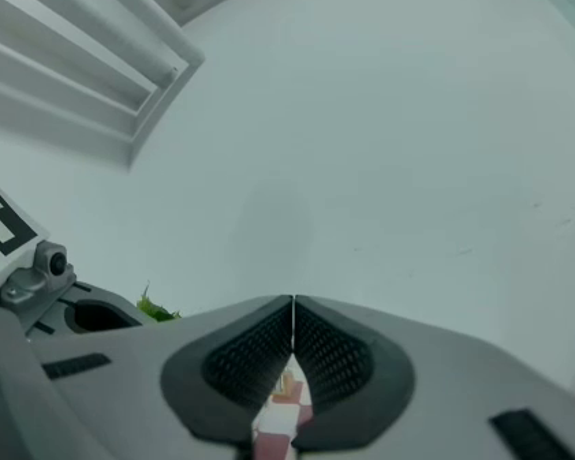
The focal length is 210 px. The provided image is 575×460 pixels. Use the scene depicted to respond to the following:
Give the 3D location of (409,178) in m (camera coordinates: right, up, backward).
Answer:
(0.305, 0.121, -0.460)

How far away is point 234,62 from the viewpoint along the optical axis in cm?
68.7

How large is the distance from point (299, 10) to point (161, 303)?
4.440ft

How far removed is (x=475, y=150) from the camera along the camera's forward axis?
390 mm

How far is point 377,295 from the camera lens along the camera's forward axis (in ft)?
1.604

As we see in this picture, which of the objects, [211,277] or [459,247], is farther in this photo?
[211,277]

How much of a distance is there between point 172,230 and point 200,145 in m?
0.336

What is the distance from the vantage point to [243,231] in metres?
0.616

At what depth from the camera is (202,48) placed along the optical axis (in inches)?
30.72

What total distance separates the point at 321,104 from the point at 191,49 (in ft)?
2.407

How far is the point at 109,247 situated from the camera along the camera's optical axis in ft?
2.480

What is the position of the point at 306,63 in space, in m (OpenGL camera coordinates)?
(0.065, 0.569, -0.567)

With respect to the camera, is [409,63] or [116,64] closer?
[409,63]

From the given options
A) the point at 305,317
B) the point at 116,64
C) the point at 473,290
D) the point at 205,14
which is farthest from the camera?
the point at 205,14

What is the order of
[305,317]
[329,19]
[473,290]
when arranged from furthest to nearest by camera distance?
1. [329,19]
2. [473,290]
3. [305,317]

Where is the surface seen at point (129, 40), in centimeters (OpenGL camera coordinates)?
(-72.9, 79.9, -54.2)

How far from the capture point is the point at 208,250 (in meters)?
0.659

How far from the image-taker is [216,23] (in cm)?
77.5

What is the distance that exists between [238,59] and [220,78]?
0.115m

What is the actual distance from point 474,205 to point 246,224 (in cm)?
61.7

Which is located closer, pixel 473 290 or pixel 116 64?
pixel 473 290

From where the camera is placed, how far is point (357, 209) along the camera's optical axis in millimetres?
506

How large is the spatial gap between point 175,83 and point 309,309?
47.53 inches
